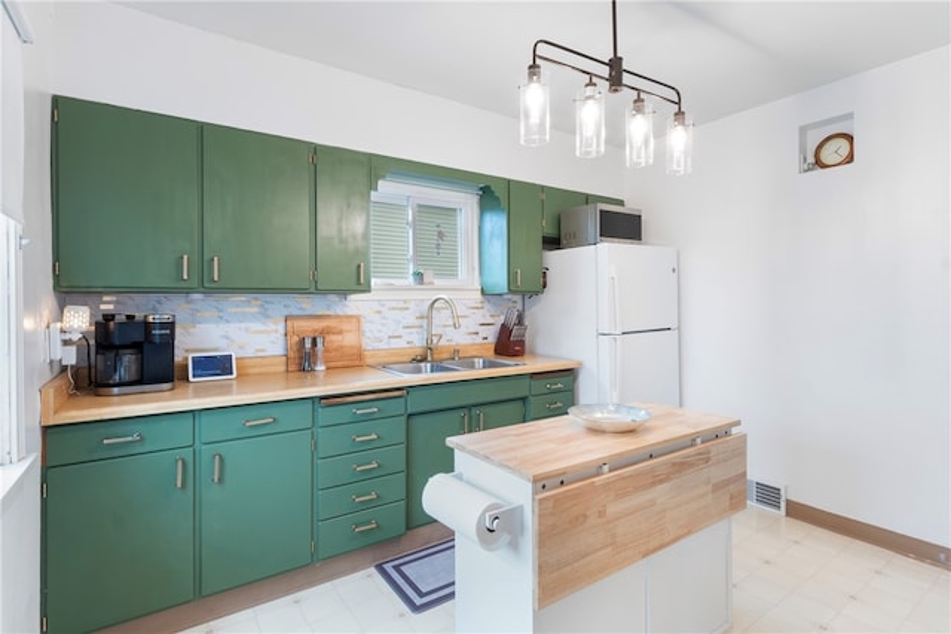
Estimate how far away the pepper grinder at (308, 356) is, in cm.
281.1
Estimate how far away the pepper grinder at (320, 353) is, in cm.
282.6
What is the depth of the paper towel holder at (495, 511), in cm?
135.9
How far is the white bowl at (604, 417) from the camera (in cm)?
183.6
